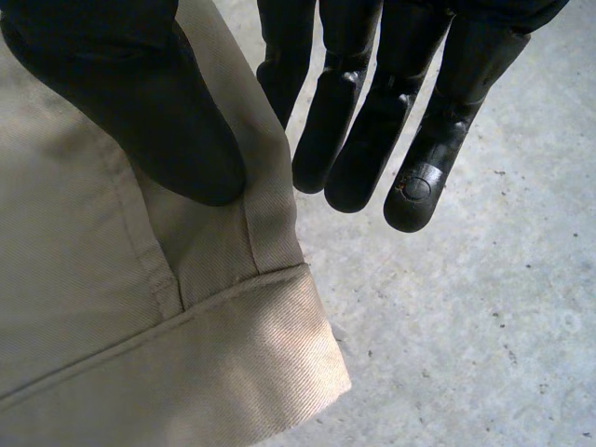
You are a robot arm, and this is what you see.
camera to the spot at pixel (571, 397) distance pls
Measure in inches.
26.9 inches

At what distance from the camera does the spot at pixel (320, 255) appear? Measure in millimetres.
769 millimetres

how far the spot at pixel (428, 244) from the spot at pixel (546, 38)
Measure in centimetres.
67.4 centimetres

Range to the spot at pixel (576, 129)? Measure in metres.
0.871 metres

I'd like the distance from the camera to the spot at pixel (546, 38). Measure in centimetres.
95.6 centimetres

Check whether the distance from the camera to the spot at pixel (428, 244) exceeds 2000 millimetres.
No

